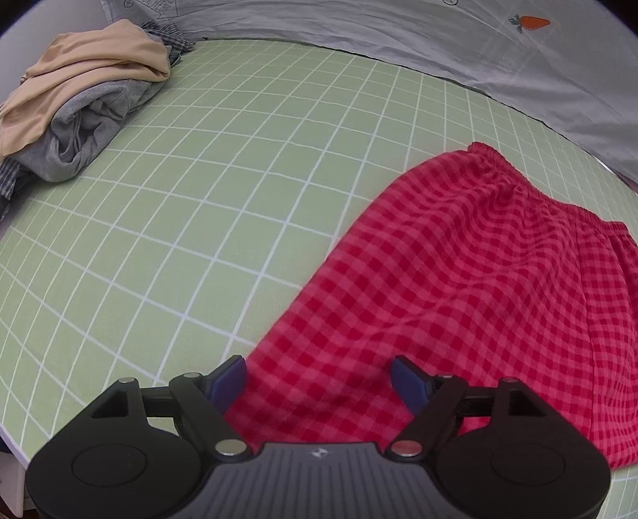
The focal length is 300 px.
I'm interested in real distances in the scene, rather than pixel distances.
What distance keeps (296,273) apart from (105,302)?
17.1cm

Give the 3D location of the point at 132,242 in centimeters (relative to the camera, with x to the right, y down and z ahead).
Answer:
(-17.6, -3.3, 23.1)

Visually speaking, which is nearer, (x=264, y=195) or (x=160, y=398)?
(x=160, y=398)

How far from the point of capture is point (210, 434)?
0.060 m

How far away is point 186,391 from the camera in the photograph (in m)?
0.082

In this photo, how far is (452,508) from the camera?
36 mm

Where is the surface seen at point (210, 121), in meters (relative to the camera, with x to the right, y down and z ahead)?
(-0.137, -0.191, 0.306)

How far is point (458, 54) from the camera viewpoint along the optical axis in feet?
1.137

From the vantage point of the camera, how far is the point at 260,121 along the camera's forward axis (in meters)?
0.305

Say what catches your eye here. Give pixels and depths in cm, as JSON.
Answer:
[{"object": "green gridded mat", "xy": [223, 208], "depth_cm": 24.9}]

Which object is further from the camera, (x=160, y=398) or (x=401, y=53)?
(x=401, y=53)

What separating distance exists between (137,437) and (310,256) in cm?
19.2

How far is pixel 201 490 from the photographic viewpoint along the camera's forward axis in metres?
0.042

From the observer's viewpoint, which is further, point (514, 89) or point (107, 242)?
point (514, 89)

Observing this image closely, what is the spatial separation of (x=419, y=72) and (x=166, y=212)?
45.9 cm

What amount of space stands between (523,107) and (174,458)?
60.8 centimetres

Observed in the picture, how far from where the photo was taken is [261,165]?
0.273 m

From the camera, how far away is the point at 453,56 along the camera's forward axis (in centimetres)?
35.3
